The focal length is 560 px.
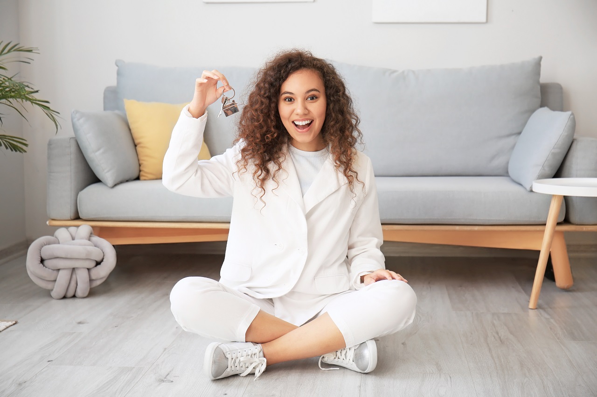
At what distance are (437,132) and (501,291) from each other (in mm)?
768

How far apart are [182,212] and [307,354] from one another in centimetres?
99

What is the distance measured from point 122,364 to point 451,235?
1338 millimetres

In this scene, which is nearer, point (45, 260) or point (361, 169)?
point (361, 169)

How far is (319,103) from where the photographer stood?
153cm

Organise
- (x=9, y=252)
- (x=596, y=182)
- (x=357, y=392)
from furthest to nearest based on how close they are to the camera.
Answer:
1. (x=9, y=252)
2. (x=596, y=182)
3. (x=357, y=392)

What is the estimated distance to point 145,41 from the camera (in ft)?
9.53

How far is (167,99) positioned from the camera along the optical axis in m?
2.64

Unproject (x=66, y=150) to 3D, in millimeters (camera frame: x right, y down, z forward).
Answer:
(-920, -190, 2219)

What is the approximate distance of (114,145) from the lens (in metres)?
2.27

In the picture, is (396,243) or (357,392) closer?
(357,392)

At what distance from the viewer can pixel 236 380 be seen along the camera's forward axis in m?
1.39

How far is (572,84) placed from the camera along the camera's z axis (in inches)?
110

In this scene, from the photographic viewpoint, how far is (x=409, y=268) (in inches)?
102

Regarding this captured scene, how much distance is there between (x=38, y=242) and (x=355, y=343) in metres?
1.29

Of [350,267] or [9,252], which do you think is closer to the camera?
[350,267]

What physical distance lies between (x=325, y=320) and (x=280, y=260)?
8.4 inches

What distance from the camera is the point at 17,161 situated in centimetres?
291

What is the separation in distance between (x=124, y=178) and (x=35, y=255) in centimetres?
47

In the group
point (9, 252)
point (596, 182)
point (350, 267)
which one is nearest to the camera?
point (350, 267)

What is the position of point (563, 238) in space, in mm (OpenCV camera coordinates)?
(1033, 157, 2184)

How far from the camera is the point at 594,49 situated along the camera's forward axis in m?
2.75

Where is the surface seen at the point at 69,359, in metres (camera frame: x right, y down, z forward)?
(-0.62, 0.43, 1.51)
